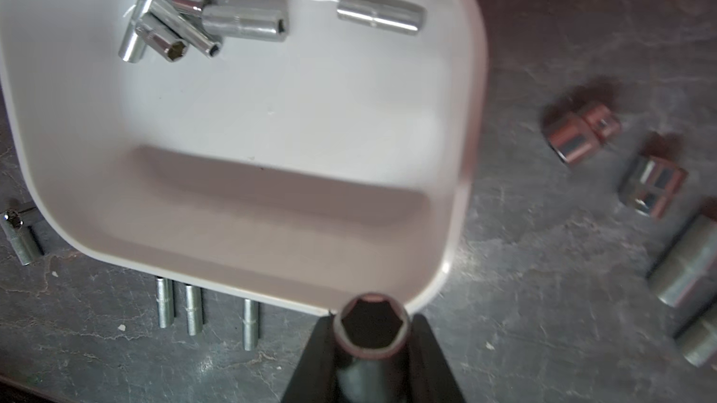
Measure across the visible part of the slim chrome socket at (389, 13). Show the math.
True span ≈ 4.9 cm
Edge pixels: (338, 2), (423, 21)
Span in the image = √((423 - 338)² + (21 - 2)²) = 87 px
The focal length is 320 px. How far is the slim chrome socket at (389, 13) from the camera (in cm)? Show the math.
Distance from the camera = focal length × true span / span in the image = 320 × 4.9 / 87 = 18.0 cm
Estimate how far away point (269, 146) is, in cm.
21.7
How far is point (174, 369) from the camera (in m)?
0.299
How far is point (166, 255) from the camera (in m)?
0.188
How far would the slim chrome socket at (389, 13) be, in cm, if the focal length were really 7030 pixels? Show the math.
Distance from the camera = focal length × true span / span in the image = 7030 × 4.9 / 87 = 395.9 cm
